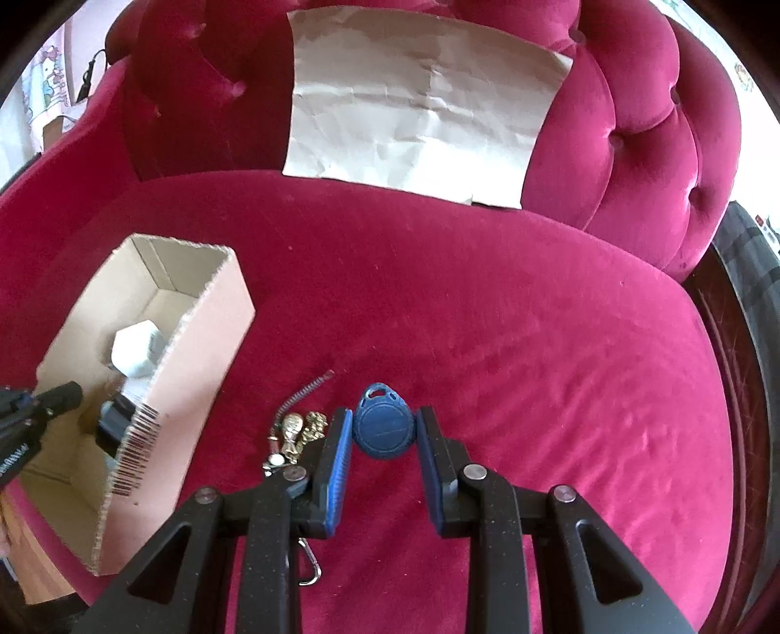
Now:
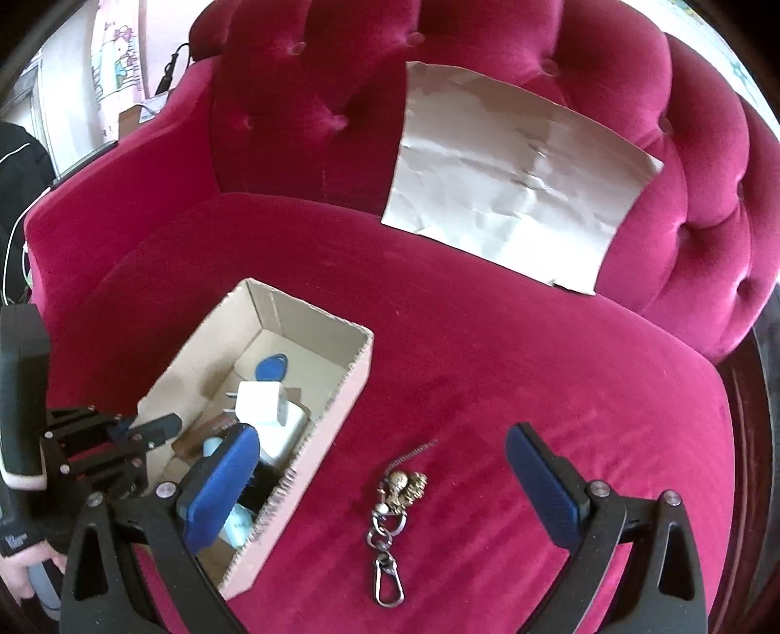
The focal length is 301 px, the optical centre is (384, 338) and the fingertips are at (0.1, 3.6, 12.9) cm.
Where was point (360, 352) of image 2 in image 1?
[219, 270]
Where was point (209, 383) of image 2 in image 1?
[107, 348]
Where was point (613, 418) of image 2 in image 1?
[562, 330]
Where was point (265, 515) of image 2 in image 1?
[122, 461]
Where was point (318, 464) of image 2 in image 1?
[204, 414]
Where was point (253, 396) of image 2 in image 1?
[127, 340]
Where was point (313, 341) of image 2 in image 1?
[191, 283]
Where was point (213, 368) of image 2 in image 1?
[109, 331]
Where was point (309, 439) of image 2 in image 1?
[160, 367]
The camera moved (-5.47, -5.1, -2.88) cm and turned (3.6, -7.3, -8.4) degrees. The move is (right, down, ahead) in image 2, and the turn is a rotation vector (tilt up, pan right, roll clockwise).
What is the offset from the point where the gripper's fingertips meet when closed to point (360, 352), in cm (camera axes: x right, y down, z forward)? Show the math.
Same point in image 1: (219, 270)
Lens distortion: too large to triangulate
Depth by eye: about 19.7 cm
Right of the camera = (x - centre x) * depth / focal length = (360 - 384) * 19.7 / 301 = -1.6 cm
Down from the camera = (y - centre y) * depth / focal length = (352 - 338) * 19.7 / 301 = 0.9 cm
From the fingertips = (right, down, depth) - fingertips = (-1.6, 0.9, 19.7) - (0.1, 3.6, 12.9) = (-1.7, -2.7, 6.8) cm
If I closed now, would that point be between the fingertips? no
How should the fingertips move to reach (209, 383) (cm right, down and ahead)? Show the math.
Same point in image 1: (107, 348)
Lens distortion: too large to triangulate
Depth by eye: about 22.4 cm
Right of the camera: about -15.0 cm
Down from the camera: about 3.8 cm
From the fingertips = (right, down, depth) - fingertips = (-15.0, 3.8, 22.4) - (0.1, 3.6, 12.9) = (-15.1, 0.2, 9.5) cm
If I closed now, would that point be between the fingertips? no
